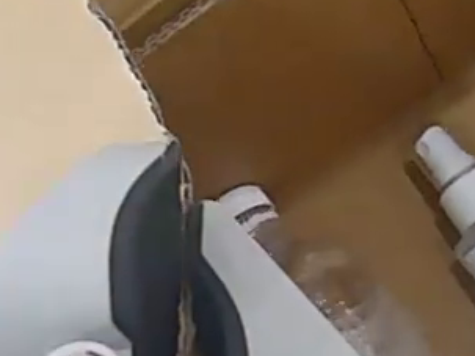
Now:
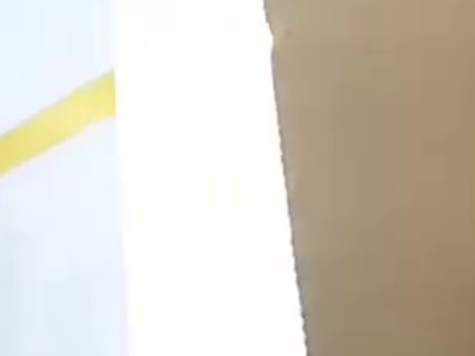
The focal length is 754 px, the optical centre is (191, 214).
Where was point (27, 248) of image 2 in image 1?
out of view
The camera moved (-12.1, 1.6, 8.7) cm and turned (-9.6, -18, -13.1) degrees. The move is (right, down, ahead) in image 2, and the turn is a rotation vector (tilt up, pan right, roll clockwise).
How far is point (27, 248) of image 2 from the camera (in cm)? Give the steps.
Match in image 1: out of view, so can't triangulate
Depth by eye: about 163.8 cm
